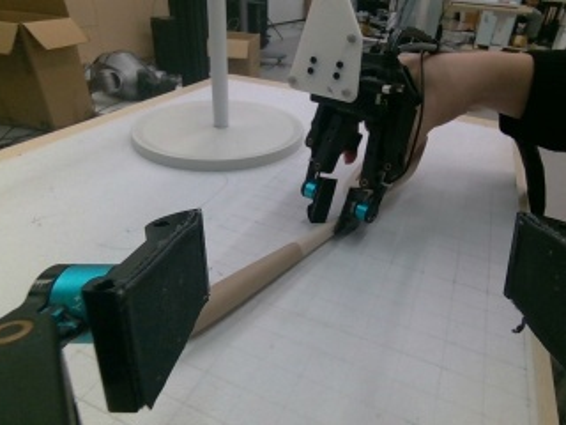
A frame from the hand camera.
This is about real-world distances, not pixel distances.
Pixel column 61, row 92 and pixel column 333, row 268 are 212.9 centimeters apart.
From the camera's viewpoint, the farther of pixel column 312, row 41 and pixel column 2, row 46 is pixel column 2, row 46.
The image puts pixel column 382, row 144 at a depth of 28.1 centimeters.
The z-distance from the camera to pixel column 167, row 206 is 35.1 centimeters.
Comparing how far pixel column 61, row 92 and pixel column 195, row 52 are from the camera, the nearer is pixel column 61, row 92.
The distance from the camera to pixel column 333, row 268 comes out to 28.1 centimeters.
Pixel column 2, row 46 lies at a distance from pixel column 382, row 144 of about 209.6 centimeters.
